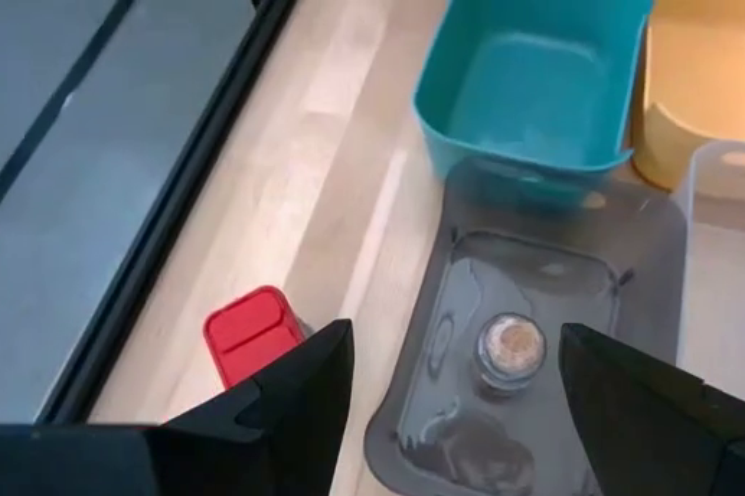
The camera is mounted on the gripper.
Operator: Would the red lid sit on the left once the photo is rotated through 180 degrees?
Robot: No.
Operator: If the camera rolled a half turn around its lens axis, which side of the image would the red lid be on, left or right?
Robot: Right.
